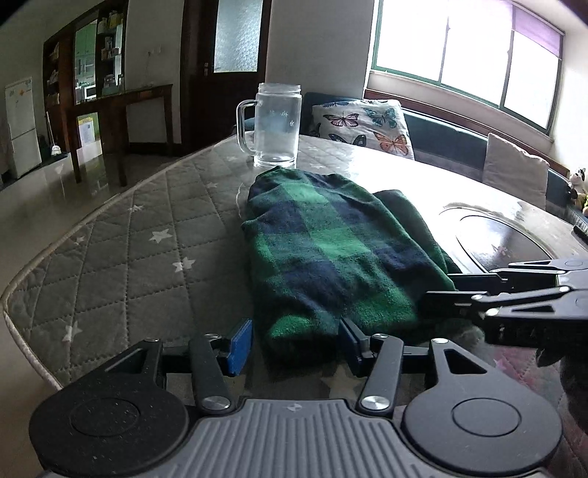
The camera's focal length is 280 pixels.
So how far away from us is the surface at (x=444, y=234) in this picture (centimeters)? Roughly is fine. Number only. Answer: 34
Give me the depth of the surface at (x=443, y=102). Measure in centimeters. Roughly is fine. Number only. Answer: 200
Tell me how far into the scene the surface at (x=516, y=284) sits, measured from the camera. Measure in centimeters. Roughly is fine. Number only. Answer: 17
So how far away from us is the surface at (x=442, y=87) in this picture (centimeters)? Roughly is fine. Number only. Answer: 199
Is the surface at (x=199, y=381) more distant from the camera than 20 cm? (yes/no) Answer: No
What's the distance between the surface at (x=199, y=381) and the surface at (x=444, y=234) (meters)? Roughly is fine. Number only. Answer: 0.36
